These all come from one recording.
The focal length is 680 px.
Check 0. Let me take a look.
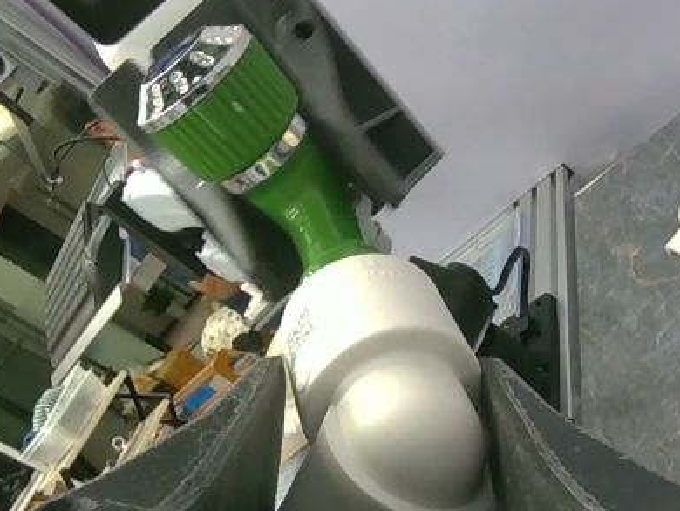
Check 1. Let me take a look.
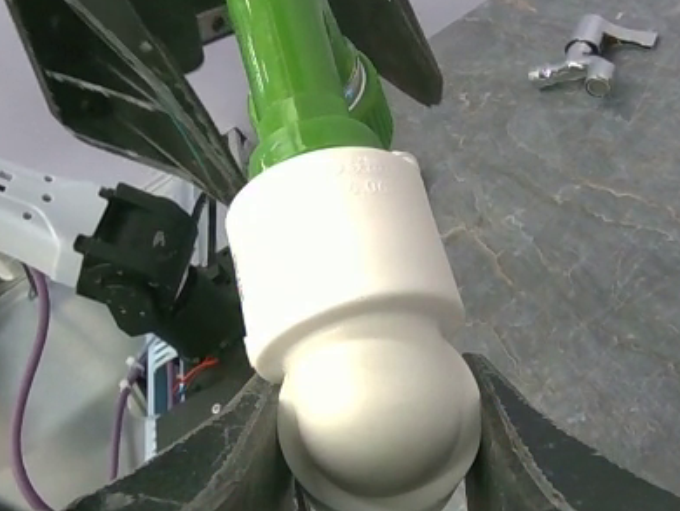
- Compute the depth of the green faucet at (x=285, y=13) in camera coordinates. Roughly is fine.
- 14 cm
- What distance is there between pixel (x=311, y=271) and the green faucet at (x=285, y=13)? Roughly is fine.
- 6 cm
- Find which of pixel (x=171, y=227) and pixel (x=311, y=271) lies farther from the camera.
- pixel (x=171, y=227)
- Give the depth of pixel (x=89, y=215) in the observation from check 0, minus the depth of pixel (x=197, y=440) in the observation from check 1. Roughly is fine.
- 77 cm
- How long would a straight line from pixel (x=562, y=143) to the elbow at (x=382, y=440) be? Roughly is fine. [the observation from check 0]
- 71 cm
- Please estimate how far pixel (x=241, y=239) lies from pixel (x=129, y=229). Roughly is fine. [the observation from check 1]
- 40 cm
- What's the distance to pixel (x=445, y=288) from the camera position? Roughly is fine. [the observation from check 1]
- 11 cm
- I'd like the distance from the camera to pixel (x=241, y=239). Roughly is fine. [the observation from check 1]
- 12 cm
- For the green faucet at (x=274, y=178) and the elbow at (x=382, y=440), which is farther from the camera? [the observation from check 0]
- the green faucet
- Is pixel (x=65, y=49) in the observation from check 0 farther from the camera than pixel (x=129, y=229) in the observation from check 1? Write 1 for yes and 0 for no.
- 1
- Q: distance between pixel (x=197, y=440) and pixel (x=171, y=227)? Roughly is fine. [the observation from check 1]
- 43 cm
